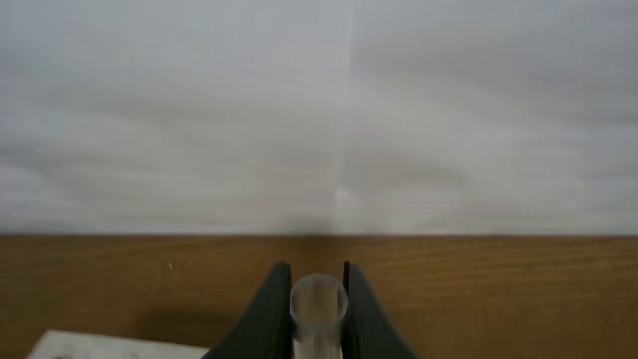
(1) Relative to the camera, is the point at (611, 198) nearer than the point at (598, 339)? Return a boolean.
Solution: false
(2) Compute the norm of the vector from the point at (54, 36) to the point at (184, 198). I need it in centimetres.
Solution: roughly 14.9 centimetres
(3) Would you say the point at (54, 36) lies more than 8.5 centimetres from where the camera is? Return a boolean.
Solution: true
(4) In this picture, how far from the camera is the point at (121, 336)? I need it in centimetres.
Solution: roughly 24.5 centimetres
